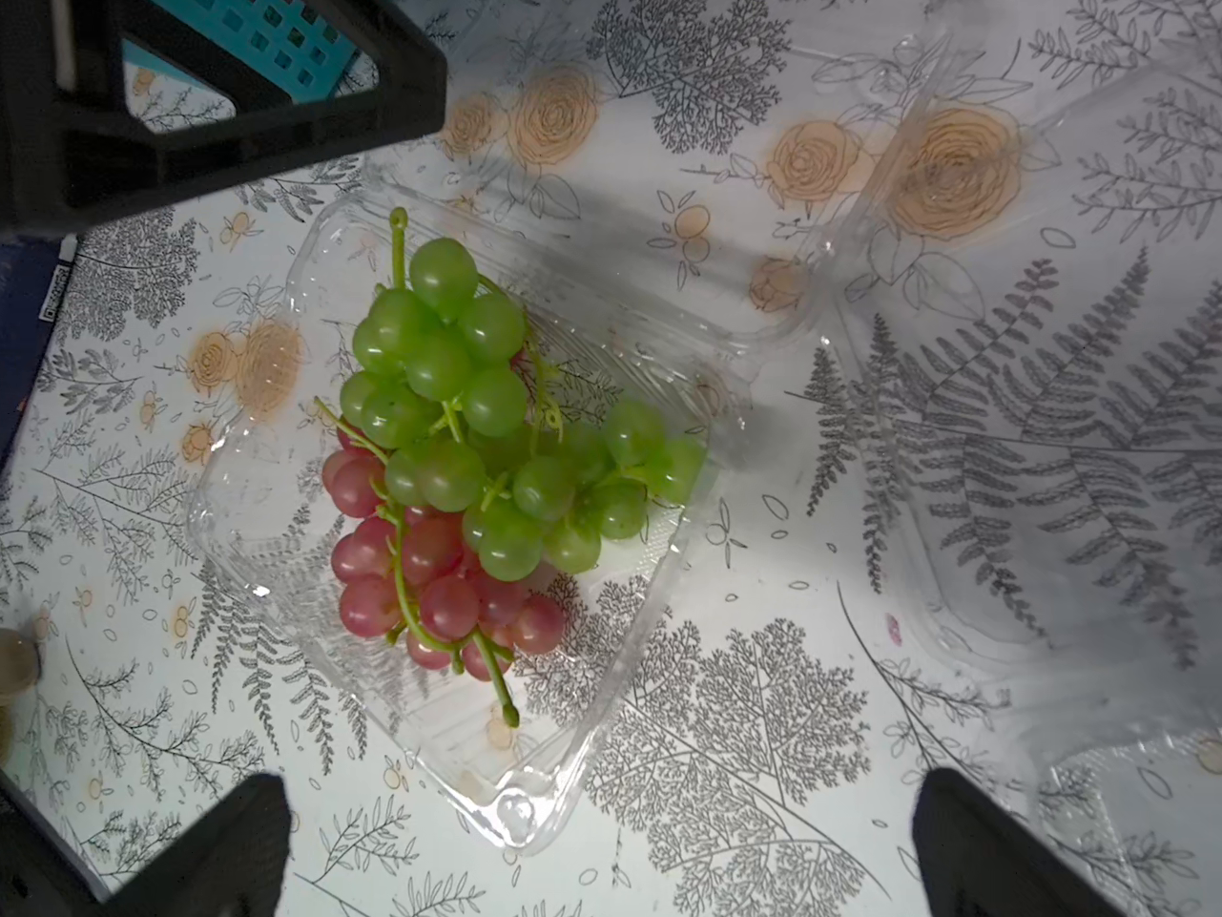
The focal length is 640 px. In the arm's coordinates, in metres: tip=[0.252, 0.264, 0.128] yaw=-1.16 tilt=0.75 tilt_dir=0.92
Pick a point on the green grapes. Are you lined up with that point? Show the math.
Green grapes: at (477, 401)
Where the gripper would land if lowered vertically: (751, 681)
Offset right in the picture ≈ -0.059 m
Offset up in the picture ≈ 0.073 m
Picture right, in the arm's axes = (cos(yaw), sin(yaw)) = (cos(-1.16), sin(-1.16)) = (0.399, -0.917)
Picture up, in the arm's axes = (-sin(yaw), cos(yaw)) = (0.917, 0.399)
Move = offset right * picture right + offset up * picture up = -0.059 * (0.399, -0.917) + 0.073 * (0.917, 0.399) = (0.043, 0.083) m
Goal = tip + move = (0.252, 0.264) + (0.043, 0.083) = (0.295, 0.347) m
Length of the move = sqrt(0.043^2 + 0.083^2) = 0.093 m
Lined up (within 0.02 m)? 0.093 >= 0.02, so no
